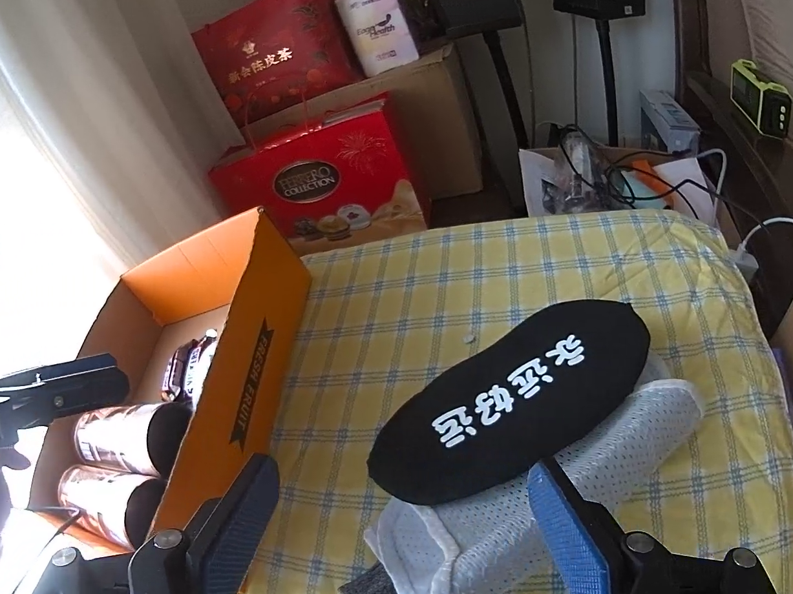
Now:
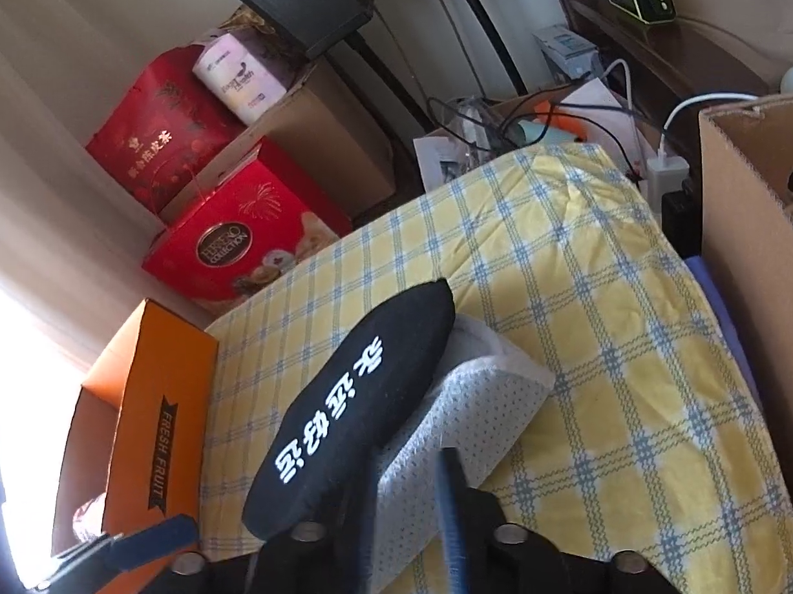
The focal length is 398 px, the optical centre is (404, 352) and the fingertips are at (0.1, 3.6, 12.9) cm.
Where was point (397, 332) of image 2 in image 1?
[598, 337]
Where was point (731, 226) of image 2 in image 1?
out of view
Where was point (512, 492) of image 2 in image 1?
[646, 490]
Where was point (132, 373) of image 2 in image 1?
[242, 282]
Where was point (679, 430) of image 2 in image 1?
[760, 469]
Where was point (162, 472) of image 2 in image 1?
[249, 402]
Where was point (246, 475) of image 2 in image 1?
[348, 427]
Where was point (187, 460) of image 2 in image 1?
[270, 394]
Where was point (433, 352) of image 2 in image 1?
[638, 362]
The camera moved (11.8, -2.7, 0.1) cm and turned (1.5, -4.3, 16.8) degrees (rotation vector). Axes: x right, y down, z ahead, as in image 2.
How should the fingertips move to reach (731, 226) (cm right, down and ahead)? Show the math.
Match in image 1: out of view, so can't triangulate
Estimated depth ≈ 15.3 cm
Right of the camera ≈ 17.8 cm
Down from the camera ≈ -6.9 cm
Offset = (right, down, depth) − fingertips = (17.8, -6.9, 15.3) − (0.1, 3.6, 12.9) = (17.7, -10.5, 2.4) cm
If I closed now, would that point be between the fingertips? no
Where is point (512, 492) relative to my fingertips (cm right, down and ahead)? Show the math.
Match in image 1: (646, 490)
Lens distortion: too large to triangulate
Estimated depth ≈ 17.2 cm
Right of the camera ≈ 5.0 cm
Down from the camera ≈ 6.5 cm
Offset = (right, down, depth) − fingertips = (5.0, 6.5, 17.2) − (0.1, 3.6, 12.9) = (4.9, 2.9, 4.3) cm
If I closed now, would that point be between the fingertips? no
